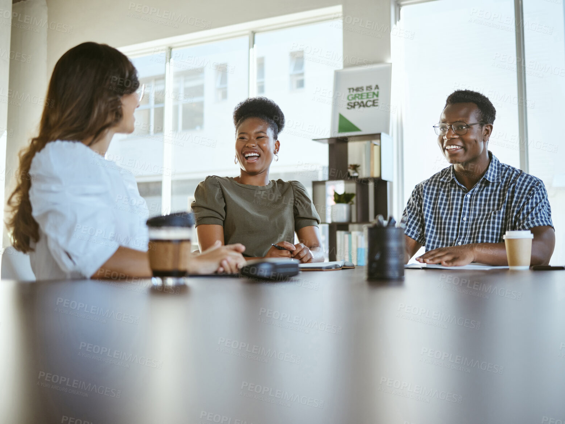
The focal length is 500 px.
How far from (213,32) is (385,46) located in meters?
1.90

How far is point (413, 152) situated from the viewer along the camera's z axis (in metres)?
4.44

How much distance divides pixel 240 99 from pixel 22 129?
2.65 metres

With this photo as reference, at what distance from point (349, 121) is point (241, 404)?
426 centimetres

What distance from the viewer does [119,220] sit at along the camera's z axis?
4.21 ft

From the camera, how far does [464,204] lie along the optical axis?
214 centimetres

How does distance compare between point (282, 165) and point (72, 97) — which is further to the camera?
point (282, 165)

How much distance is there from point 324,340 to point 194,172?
517 centimetres

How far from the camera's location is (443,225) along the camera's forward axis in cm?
221

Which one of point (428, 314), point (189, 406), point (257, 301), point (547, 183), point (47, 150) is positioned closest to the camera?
point (189, 406)

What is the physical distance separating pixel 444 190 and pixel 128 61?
58.1 inches

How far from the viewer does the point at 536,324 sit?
47 centimetres

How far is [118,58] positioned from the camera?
54.2 inches

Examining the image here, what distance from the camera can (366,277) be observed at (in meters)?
1.09

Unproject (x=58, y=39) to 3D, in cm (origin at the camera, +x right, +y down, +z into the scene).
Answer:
(-260, -200, 591)

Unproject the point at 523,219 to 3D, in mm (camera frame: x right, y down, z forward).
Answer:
(950, 31, 1967)

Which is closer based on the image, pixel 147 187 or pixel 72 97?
pixel 72 97

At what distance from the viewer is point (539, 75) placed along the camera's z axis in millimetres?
4021

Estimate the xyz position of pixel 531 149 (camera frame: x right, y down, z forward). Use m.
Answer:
(2.00, -0.50, 4.01)

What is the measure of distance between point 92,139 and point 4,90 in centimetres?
453

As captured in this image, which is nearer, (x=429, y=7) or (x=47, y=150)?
(x=47, y=150)

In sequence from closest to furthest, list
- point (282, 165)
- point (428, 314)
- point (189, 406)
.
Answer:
point (189, 406) < point (428, 314) < point (282, 165)

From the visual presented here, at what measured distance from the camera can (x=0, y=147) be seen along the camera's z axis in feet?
16.8
